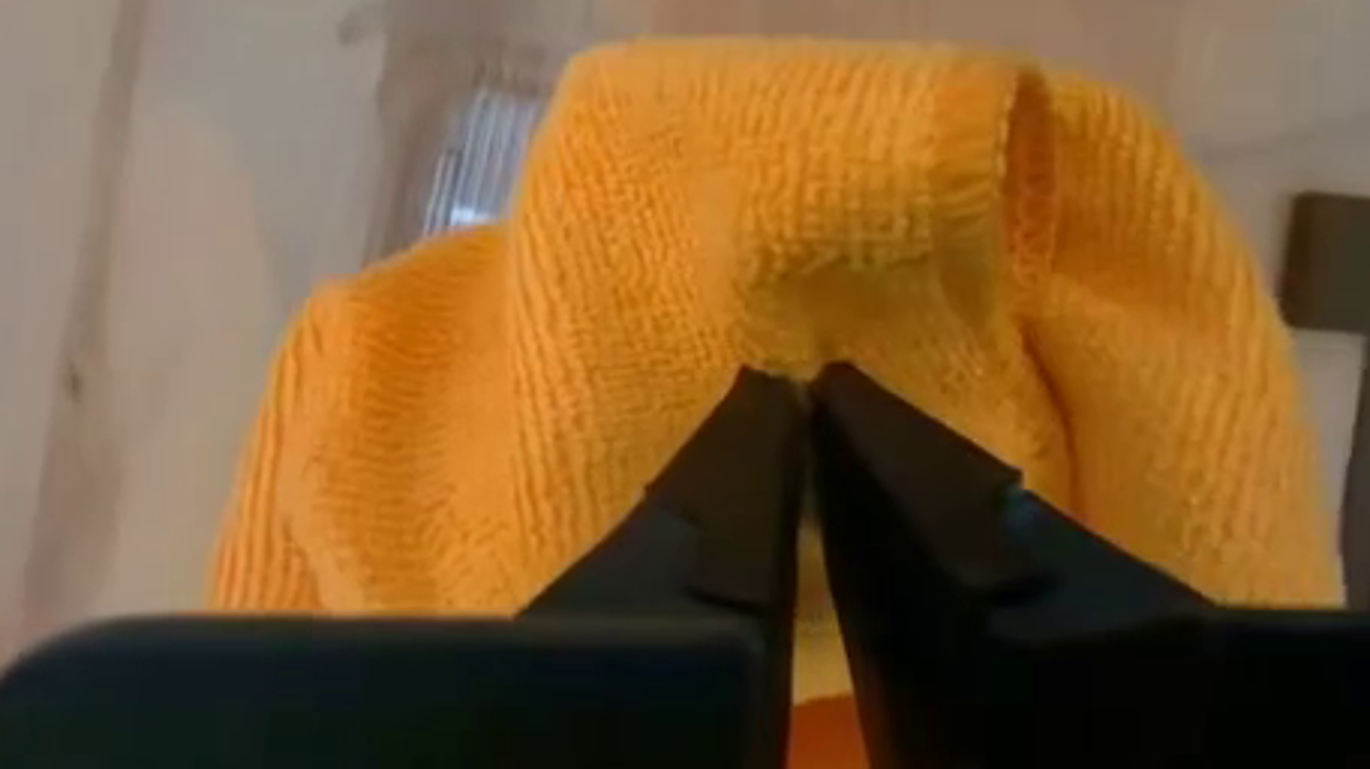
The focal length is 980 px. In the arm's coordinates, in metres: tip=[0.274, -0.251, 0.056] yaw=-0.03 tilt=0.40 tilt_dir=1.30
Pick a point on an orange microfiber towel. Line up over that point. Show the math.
Orange microfiber towel: pixel (758, 268)
Spot straight below the gripper: (722, 363)
Gap right in the image: about -0.006 m, after correcting for the viewing angle (in raw pixels, the point is right of the landing spot)
Gap up in the image: about 0.016 m
Image right, in the arm's axes = (cos(yaw), sin(yaw)) = (cos(-0.03), sin(-0.03)) = (1.000, -0.030)
Image up, in the arm's axes = (-sin(yaw), cos(yaw)) = (0.030, 1.000)
Move = gap right * image right + gap up * image up = -0.006 * (1.000, -0.030) + 0.016 * (0.030, 1.000) = (-0.006, 0.016) m
Target = tip + move = (0.274, -0.251) + (-0.006, 0.016) = (0.268, -0.235) m
Distance to move = sqrt((-0.006)^2 + 0.016^2) = 0.017 m
Lined up already (within 0.02 m)? 0.017 < 0.02, so yes
